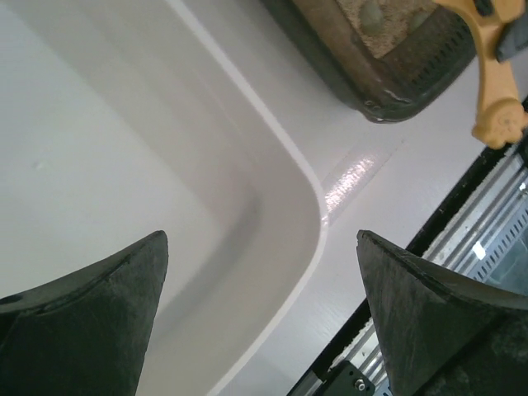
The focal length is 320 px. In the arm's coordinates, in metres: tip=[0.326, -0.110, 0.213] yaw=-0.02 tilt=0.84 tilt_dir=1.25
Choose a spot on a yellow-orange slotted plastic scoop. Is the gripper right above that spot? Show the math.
Yellow-orange slotted plastic scoop: at (501, 123)
Going straight down, the gripper lands at: (204, 200)
Error right in the image: about 0.224 m
Error up in the image: about 0.068 m
Image right, in the arm's axes = (cos(yaw), sin(yaw)) = (cos(-0.02), sin(-0.02)) = (1.000, -0.020)
Image up, in the arm's axes = (-sin(yaw), cos(yaw)) = (0.020, 1.000)
Move = error right * image right + error up * image up = 0.224 * (1.000, -0.020) + 0.068 * (0.020, 1.000) = (0.225, 0.064) m
New position = tip + move = (0.326, -0.110) + (0.225, 0.064) = (0.551, -0.046) m
Length of the move = sqrt(0.225^2 + 0.064^2) = 0.234 m
Lined up (within 0.02 m)? 0.234 >= 0.02, so no
